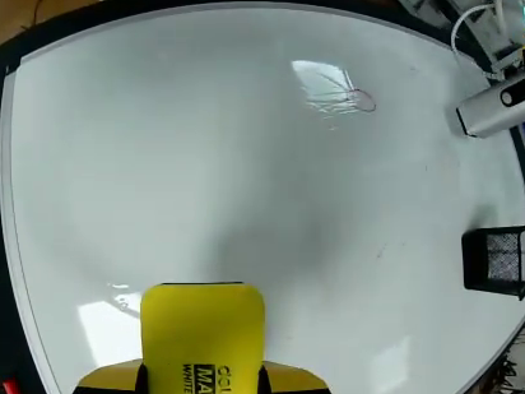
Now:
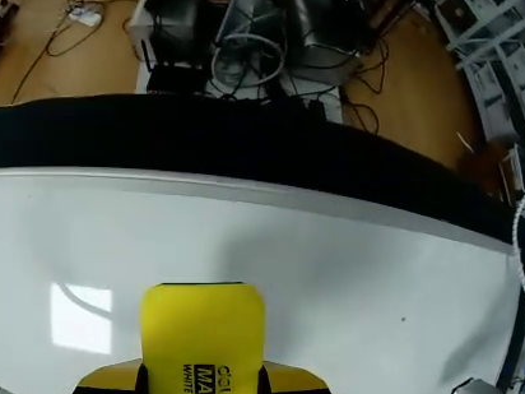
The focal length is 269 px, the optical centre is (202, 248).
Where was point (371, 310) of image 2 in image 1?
[391, 60]
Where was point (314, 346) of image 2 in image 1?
[374, 74]
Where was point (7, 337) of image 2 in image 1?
[139, 119]
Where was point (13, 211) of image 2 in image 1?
[130, 35]
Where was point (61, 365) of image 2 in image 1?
[212, 115]
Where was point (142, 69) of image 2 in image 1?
hidden
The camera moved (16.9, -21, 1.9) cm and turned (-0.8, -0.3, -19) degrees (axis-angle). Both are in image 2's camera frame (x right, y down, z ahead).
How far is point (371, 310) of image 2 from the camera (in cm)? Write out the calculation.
Match in image 1: (391, 60)
Lens distortion: too large to triangulate
Depth ≈ 19.7 cm
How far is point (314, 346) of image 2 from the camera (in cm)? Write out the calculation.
Match in image 1: (374, 74)
Lens distortion: too large to triangulate
Depth ≈ 19.7 cm
